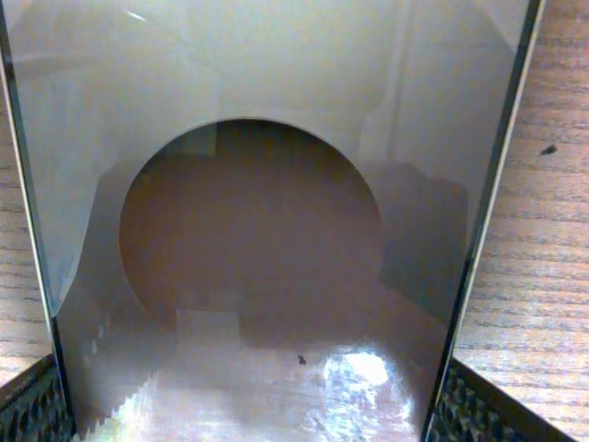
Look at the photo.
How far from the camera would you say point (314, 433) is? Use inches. 3.6 in.
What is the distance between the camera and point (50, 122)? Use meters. The depth is 0.069 m.
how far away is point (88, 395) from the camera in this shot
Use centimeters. The camera is 8.4 cm from point (88, 395).
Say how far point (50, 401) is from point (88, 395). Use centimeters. Estimated: 1.2 cm.
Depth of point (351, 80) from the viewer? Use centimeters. Approximately 7.0 cm.
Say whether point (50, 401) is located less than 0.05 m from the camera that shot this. no
